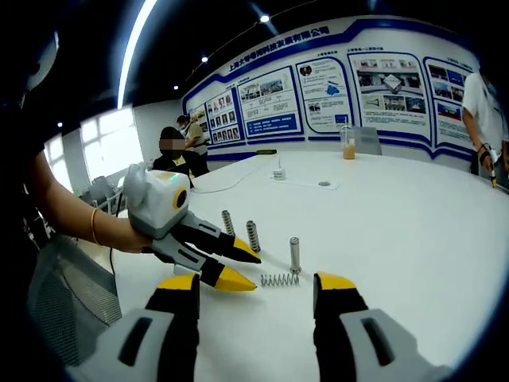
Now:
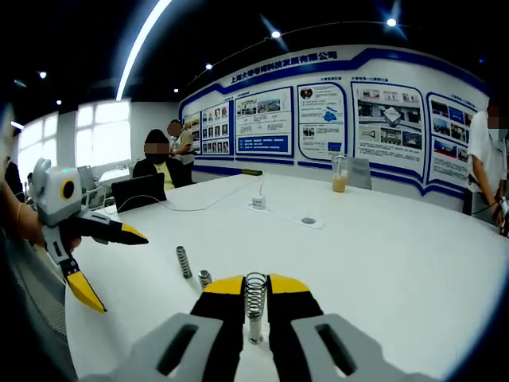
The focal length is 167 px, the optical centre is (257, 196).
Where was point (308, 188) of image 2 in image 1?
[321, 158]
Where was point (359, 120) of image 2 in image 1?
[362, 90]
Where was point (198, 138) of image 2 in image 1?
[207, 129]
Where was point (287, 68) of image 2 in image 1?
[282, 48]
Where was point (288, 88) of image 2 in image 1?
[287, 68]
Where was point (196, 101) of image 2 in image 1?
[198, 94]
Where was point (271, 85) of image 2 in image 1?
[270, 67]
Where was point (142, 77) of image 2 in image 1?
[139, 82]
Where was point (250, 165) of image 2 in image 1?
[264, 146]
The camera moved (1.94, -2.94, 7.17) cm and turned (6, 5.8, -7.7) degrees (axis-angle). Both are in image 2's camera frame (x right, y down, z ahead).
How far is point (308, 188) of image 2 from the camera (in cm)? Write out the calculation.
In image 1: (321, 158)
Lens distortion: small
With the camera's turn undone = (321, 158) rotated by (-6, -5.8, 7.7) degrees = (305, 184)
Disparity in y = 184 − 188 = -4 px, too small to triangulate
Estimated depth ≈ 81.2 cm
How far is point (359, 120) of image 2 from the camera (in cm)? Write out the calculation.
In image 1: (362, 90)
Lens distortion: too large to triangulate
Estimated depth ≈ 156.3 cm
